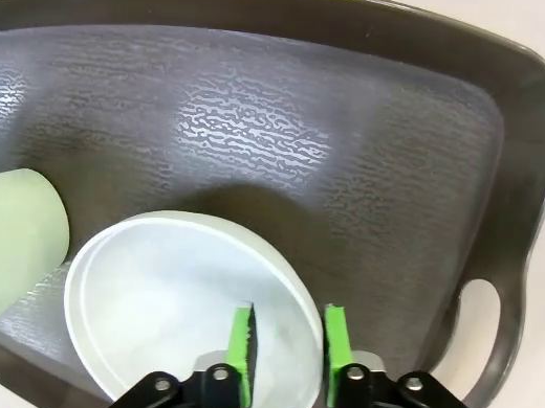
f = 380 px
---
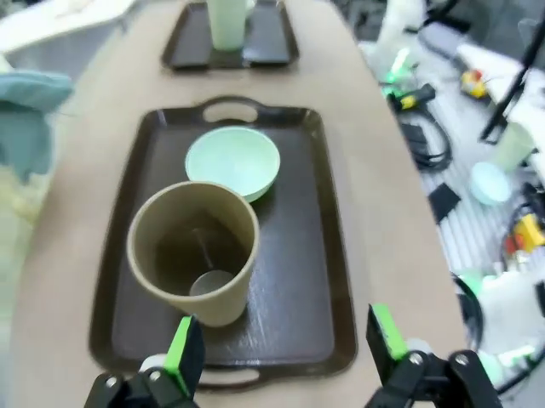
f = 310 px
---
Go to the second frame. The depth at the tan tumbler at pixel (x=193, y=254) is 30.6 centimeters.
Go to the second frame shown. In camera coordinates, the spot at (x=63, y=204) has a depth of 38.8 centimeters.
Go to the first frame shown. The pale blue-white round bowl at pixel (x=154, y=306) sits 16.8 centimeters from the camera.
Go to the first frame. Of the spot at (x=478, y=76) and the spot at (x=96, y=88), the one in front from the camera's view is the spot at (x=478, y=76).
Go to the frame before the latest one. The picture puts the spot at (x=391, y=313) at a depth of 18.0 centimeters.
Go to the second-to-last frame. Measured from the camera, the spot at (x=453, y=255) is 16.6 centimeters away.
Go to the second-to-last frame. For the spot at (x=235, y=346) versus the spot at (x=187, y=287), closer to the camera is the spot at (x=235, y=346).
